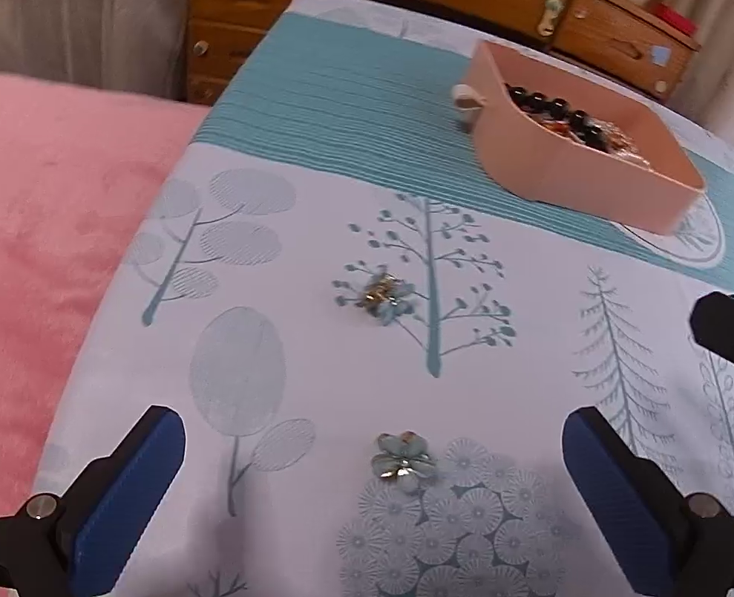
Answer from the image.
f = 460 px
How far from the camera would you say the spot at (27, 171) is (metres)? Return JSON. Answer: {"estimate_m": 0.396}
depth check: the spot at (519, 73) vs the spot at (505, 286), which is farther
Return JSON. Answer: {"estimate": "spot at (519, 73)"}
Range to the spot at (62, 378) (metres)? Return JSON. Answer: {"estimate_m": 0.289}
